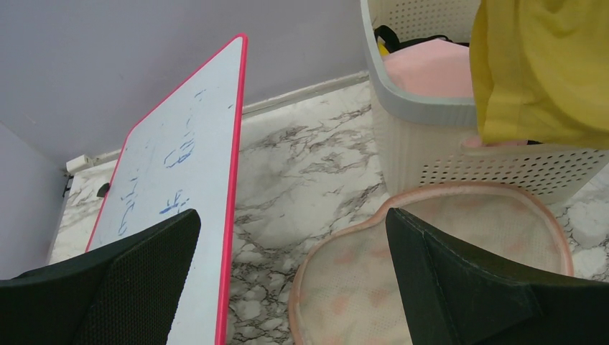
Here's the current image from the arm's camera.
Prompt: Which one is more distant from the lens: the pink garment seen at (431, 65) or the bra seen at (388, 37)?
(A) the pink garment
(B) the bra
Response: (B)

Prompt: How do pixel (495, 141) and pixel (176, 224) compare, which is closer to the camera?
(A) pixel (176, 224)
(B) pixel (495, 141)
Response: (A)

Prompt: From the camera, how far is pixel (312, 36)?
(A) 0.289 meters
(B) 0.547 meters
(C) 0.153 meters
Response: (B)

